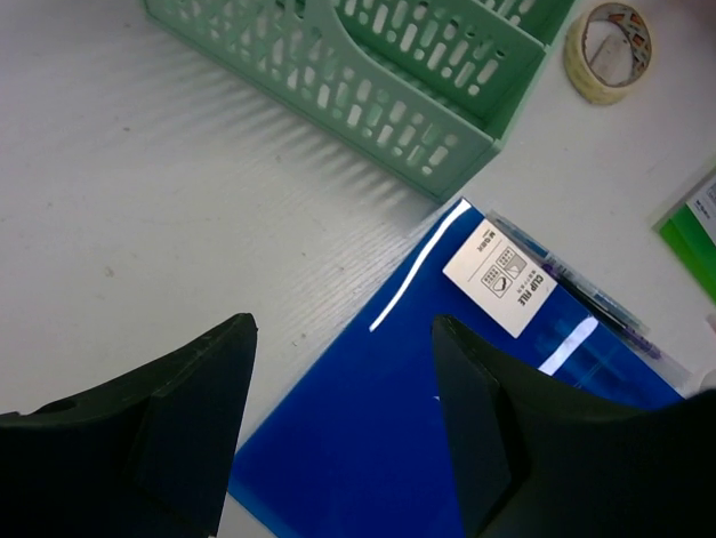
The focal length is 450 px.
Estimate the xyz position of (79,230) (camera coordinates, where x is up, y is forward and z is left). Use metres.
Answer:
(0.024, 0.274, 0.172)

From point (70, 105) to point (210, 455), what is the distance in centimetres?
28.4

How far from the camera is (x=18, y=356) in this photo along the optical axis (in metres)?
0.252

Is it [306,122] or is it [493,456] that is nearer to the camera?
[493,456]

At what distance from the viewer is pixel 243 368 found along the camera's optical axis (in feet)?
0.449

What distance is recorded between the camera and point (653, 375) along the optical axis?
0.320 meters

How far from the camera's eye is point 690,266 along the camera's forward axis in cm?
35.8

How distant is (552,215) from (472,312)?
109mm

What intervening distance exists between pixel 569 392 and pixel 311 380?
8.45 inches

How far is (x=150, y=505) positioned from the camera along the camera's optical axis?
0.077 meters

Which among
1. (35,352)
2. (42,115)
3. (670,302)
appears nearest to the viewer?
(35,352)

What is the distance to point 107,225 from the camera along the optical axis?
0.912ft

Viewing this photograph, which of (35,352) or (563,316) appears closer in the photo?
(35,352)

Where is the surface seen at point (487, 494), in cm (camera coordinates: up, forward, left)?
(-4.5, 8.8, -2.6)

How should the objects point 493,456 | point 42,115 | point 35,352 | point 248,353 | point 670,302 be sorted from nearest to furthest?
point 493,456
point 248,353
point 35,352
point 42,115
point 670,302

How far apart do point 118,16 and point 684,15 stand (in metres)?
0.495

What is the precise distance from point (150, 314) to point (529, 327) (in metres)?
0.250

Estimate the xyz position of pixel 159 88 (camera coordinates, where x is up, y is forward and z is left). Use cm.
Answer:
(12.4, 30.6, 13.6)

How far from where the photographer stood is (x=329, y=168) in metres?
0.317

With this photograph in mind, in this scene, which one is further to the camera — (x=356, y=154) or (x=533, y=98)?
(x=533, y=98)

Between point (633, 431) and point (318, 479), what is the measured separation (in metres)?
0.254

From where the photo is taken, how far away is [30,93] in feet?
0.943

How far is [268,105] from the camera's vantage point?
319 mm
